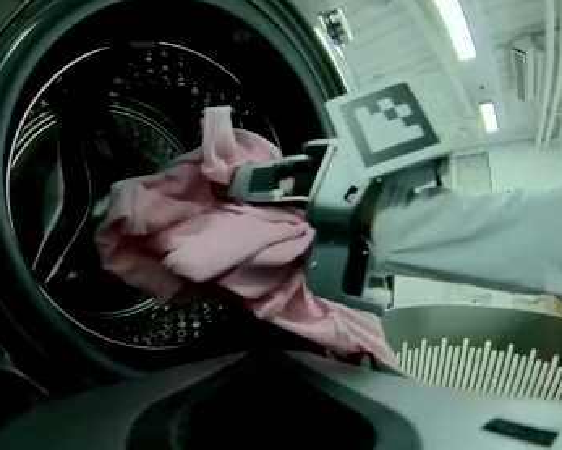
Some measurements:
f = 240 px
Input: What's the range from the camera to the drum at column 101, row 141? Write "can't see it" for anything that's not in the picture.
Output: About 0.447 m.
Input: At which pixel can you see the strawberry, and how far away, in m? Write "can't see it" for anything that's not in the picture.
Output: can't see it
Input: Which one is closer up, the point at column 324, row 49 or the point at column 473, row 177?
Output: The point at column 324, row 49.
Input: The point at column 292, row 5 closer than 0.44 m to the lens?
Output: Yes.
